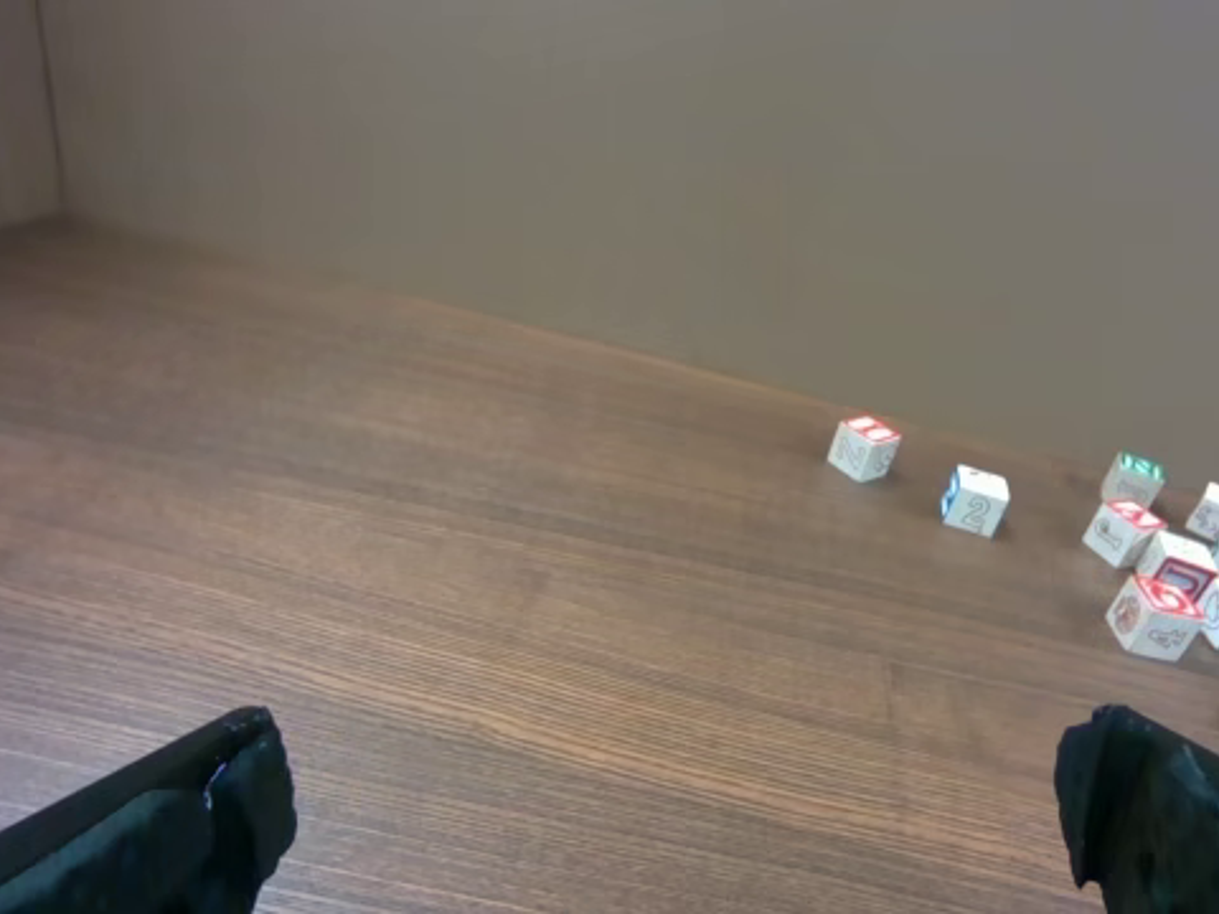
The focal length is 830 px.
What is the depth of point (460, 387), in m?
0.516
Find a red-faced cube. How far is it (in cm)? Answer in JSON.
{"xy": [1156, 620], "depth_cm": 42.0}
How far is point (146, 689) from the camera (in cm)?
27.9
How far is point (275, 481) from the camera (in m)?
0.393
